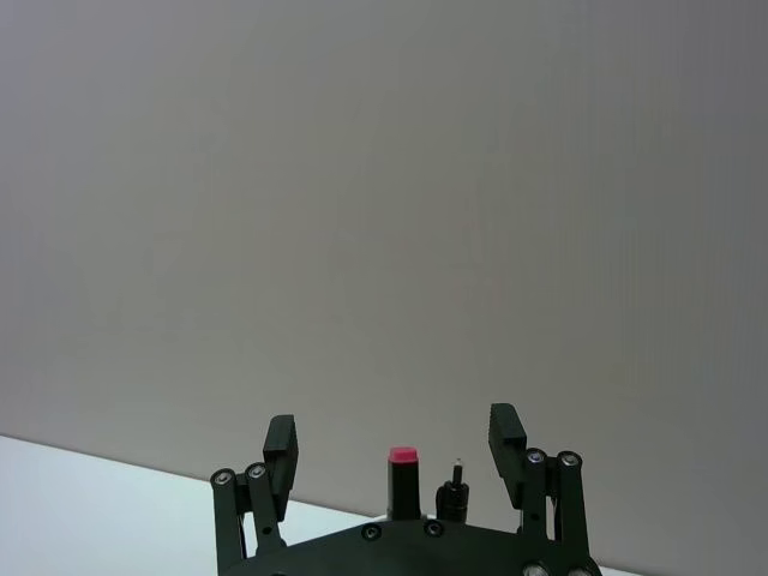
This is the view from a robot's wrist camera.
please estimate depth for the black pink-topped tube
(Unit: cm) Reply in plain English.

Close to 21.9 centimeters.

